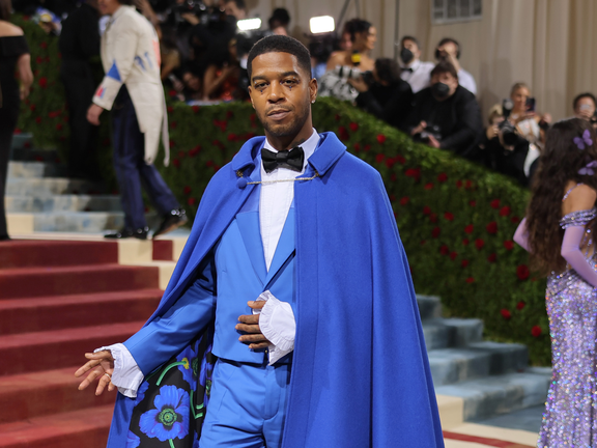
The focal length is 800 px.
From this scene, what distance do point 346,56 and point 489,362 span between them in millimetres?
3627

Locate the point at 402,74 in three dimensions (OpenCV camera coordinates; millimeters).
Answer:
(1049, -1508, 8091)

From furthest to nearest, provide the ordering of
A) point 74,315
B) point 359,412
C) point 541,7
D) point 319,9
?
point 319,9, point 541,7, point 74,315, point 359,412

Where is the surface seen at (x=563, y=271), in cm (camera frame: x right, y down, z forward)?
(146, 26, 443)

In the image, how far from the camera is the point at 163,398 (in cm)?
243

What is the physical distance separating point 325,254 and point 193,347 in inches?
23.3

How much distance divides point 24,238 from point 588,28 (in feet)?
19.1

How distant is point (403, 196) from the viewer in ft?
22.2

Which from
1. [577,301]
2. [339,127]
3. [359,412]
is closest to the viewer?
[359,412]

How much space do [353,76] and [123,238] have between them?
2708 mm

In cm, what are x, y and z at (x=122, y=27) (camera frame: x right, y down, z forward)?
(-131, -147, 602)

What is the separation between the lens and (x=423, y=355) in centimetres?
224

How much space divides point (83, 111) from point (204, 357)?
583 centimetres

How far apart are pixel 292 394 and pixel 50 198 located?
5811mm

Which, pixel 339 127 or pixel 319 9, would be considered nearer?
pixel 339 127

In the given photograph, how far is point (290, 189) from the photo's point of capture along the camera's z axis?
7.65ft

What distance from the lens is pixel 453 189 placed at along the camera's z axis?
6.49 m

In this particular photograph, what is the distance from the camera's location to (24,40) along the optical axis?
6.04 m

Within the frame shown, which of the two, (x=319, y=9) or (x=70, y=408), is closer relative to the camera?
(x=70, y=408)

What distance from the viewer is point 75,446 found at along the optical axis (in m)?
4.02

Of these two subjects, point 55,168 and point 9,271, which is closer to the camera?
point 9,271

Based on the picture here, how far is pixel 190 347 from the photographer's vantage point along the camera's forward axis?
2494mm

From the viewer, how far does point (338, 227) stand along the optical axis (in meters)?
2.22
